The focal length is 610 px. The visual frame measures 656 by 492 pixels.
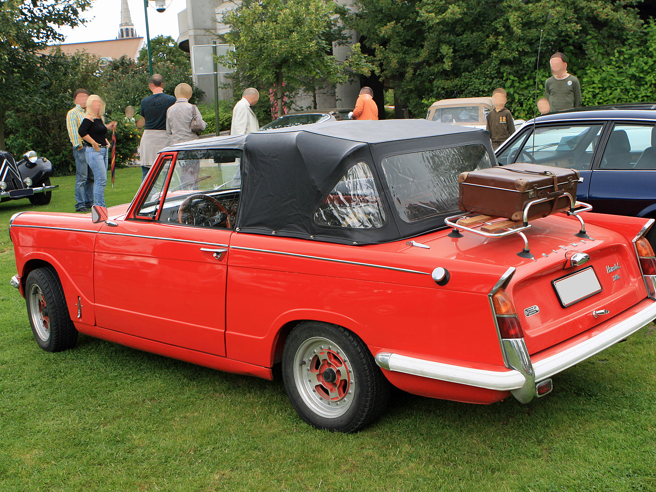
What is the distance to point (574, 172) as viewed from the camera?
11.5 ft

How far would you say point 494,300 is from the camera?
9.14 feet

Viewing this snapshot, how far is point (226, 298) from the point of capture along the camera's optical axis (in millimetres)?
3715

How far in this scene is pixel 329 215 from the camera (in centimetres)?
343

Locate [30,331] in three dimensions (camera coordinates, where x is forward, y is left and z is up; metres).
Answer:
(5.62, 2.71, -0.78)

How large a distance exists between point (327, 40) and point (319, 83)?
2434 mm

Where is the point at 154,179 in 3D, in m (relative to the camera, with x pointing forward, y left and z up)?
(4.27, 1.20, 0.46)

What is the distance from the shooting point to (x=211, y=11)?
34.8 meters

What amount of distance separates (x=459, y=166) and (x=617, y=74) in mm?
16654

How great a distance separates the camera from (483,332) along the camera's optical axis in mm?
2816

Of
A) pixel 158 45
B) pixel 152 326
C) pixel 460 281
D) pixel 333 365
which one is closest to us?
pixel 460 281

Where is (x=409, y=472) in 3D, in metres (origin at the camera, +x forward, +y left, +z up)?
(3.06, -0.41, -1.13)

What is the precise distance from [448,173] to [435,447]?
162 centimetres

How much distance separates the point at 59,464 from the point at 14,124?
19136 mm

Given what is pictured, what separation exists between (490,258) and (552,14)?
684 inches

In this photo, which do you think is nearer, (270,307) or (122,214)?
(270,307)

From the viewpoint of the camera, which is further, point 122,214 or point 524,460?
point 122,214

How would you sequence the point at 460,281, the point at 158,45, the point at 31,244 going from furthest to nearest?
1. the point at 158,45
2. the point at 31,244
3. the point at 460,281

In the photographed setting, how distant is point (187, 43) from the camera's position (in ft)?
121

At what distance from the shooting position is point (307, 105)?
92.8 ft

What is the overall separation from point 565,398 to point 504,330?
124 cm

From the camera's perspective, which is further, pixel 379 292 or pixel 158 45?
pixel 158 45

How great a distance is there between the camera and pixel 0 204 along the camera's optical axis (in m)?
13.8
